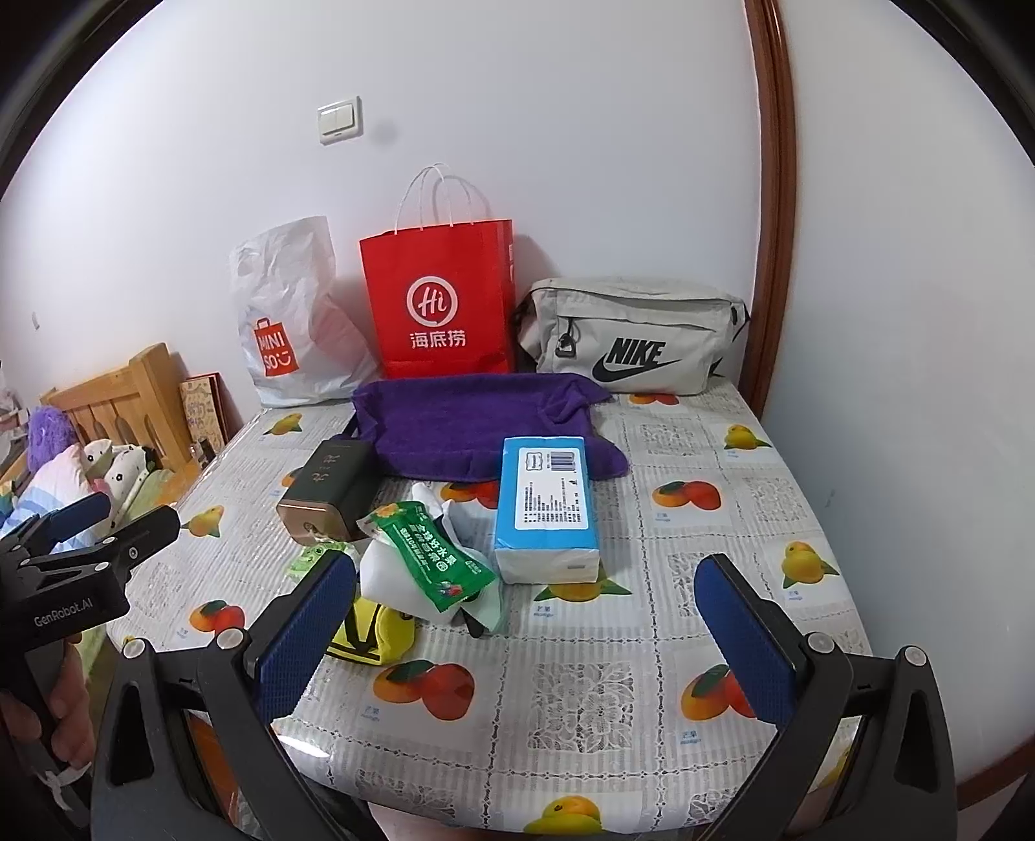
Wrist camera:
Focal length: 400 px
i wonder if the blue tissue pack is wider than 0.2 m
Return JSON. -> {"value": false}
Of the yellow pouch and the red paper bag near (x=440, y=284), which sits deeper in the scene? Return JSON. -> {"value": "red paper bag"}
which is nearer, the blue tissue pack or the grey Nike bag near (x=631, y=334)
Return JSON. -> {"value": "blue tissue pack"}
